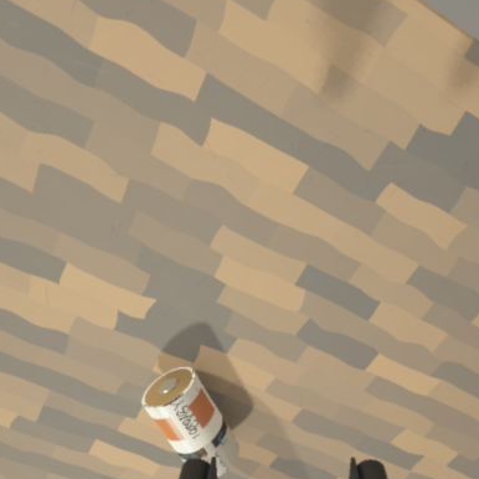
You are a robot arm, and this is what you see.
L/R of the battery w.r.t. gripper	Left.
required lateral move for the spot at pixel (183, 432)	Left.
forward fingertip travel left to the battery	0.080m.
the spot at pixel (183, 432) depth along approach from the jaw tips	0.078m.
